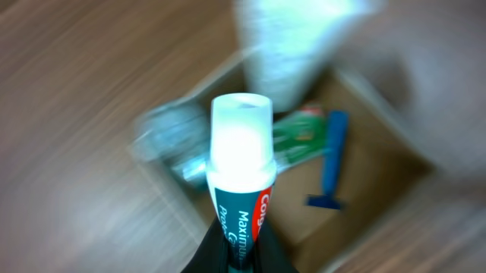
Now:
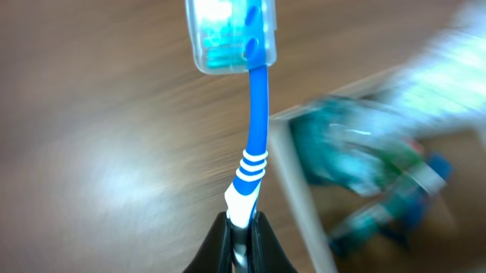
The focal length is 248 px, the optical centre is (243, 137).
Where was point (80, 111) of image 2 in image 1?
out of view
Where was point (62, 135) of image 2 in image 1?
out of view
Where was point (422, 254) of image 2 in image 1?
[354, 209]
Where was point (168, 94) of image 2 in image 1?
[64, 148]
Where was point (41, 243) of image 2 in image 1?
out of view
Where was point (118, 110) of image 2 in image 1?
[21, 181]
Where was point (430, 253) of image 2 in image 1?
[361, 206]
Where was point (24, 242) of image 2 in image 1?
out of view
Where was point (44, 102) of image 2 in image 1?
out of view
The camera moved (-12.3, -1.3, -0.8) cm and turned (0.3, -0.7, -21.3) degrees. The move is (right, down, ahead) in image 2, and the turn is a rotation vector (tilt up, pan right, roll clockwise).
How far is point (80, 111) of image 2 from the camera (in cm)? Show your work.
In image 1: out of view, so can't triangulate
Depth ~ 33.9 cm
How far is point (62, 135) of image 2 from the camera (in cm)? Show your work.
In image 1: out of view, so can't triangulate
Depth ~ 33.3 cm
